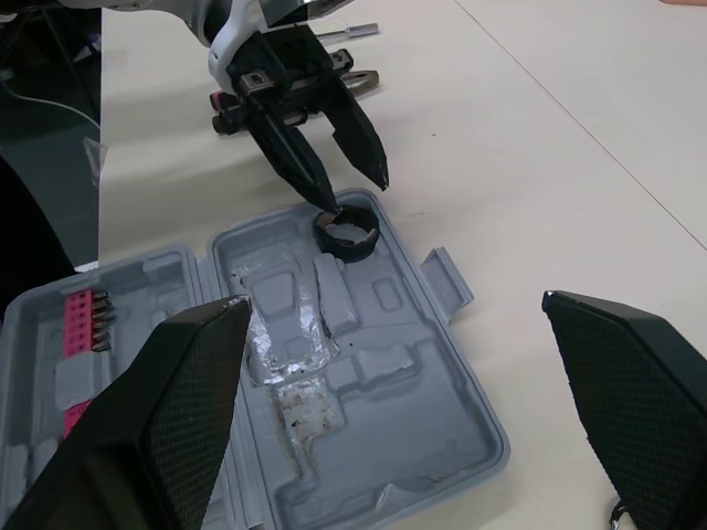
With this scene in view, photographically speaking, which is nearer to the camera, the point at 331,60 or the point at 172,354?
the point at 172,354

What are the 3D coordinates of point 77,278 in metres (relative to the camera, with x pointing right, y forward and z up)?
(-0.183, 0.278, -0.010)

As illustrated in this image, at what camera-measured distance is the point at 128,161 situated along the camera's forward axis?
372mm

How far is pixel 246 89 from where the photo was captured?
247 millimetres

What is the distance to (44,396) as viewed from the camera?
24.3cm

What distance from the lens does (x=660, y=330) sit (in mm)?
72

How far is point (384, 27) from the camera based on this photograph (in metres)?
0.48

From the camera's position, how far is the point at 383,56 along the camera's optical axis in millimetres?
447

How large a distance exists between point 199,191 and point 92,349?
0.14 metres

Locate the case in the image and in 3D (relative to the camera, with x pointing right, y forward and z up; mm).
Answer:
(365,442), at (3, 223, -92)

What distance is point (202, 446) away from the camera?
0.07 m

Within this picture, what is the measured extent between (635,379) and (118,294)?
296mm

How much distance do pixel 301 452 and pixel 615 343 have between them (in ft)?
0.60

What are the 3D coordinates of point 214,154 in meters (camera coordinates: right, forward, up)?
(-0.124, 0.371, 0.094)

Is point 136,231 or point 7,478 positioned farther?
point 136,231

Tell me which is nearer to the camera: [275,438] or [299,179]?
[275,438]

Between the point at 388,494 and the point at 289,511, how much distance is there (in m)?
0.05

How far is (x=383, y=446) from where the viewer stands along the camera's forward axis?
8.70 inches
